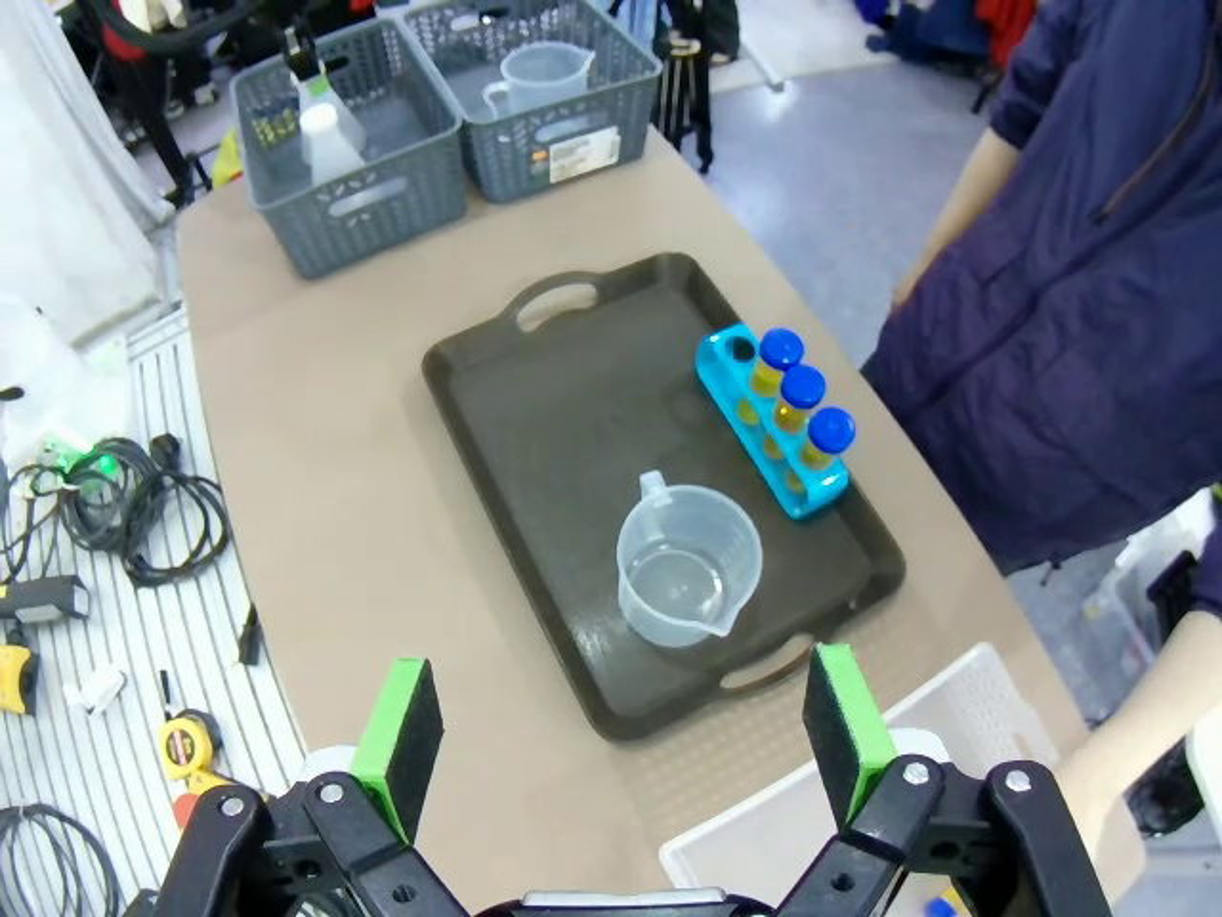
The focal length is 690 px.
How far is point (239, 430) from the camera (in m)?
0.613
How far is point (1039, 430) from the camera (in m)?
0.543
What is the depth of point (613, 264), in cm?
69.5
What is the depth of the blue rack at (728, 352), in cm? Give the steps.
True size ≈ 17.3 cm
Opposite edges: (712, 335), (826, 505)
Apparent size = sqrt((826 - 712)^2 + (505 - 335)^2) = 205 px
Depth = focal length * true size / apparent size = 690 * 17.3 / 205 = 58.2 cm
